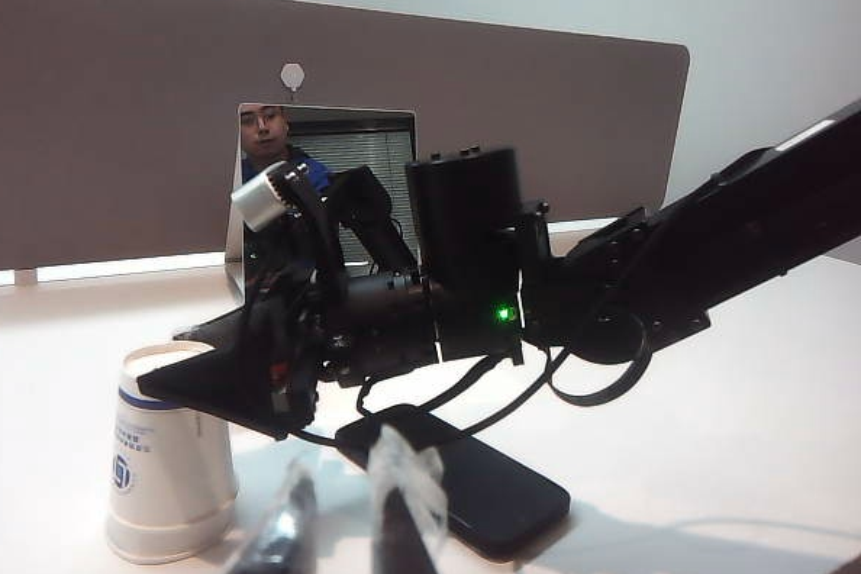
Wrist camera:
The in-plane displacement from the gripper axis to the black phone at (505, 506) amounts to 67 millimetres to the right and 270 millimetres down.
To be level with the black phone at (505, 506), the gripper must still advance 214 millimetres.
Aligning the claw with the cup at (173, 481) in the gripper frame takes 120 millimetres to the left and 211 millimetres down.
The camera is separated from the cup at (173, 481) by 357 millimetres.
